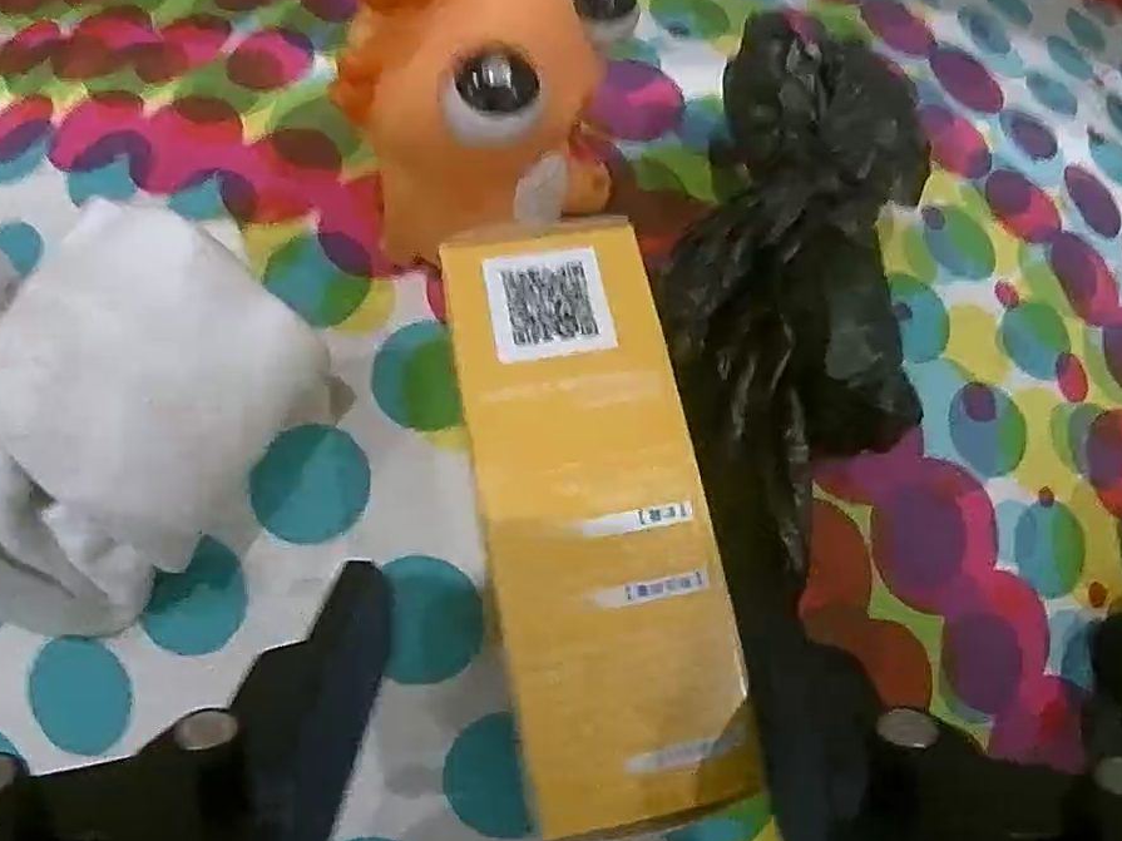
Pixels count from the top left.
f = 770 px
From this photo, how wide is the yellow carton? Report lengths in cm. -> About 3.0 centimeters
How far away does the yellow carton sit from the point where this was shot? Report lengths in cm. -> About 9.9 centimeters
